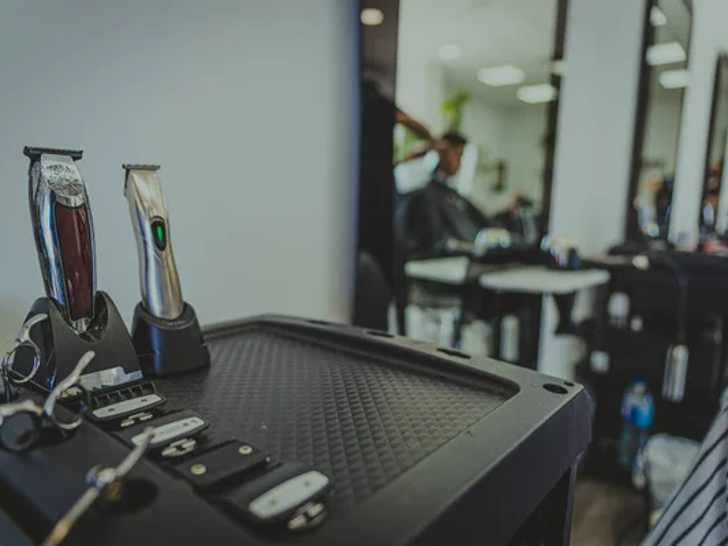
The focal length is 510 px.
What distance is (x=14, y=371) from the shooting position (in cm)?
42

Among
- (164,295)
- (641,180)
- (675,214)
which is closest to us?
(164,295)

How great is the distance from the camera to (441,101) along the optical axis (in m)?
1.35

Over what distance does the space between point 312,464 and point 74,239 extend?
0.28 metres

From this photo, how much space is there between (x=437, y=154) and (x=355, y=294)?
50 centimetres

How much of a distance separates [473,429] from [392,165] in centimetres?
72

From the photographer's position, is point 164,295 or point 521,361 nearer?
point 164,295

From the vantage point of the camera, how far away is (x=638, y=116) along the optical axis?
231cm

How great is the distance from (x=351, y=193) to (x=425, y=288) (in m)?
0.35

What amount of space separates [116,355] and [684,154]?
10.9 feet

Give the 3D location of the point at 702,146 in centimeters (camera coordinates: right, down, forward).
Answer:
(224, -84, 343)

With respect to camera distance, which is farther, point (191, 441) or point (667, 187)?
point (667, 187)

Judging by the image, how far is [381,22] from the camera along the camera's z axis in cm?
96

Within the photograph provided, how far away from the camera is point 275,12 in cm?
81

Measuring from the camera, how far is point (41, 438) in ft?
1.11

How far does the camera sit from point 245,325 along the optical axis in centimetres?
70

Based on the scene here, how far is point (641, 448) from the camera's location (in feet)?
5.81

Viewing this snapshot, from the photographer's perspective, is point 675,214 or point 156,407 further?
point 675,214

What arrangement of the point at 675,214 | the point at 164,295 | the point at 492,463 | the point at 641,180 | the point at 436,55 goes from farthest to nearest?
the point at 675,214 > the point at 641,180 > the point at 436,55 > the point at 164,295 > the point at 492,463

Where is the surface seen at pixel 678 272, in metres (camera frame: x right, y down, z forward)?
(1.00, 0.00, 1.65)

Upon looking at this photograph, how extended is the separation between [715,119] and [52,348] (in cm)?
418

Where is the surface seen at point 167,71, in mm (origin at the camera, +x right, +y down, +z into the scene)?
(-264, -271, 680)

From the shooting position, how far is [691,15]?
270cm
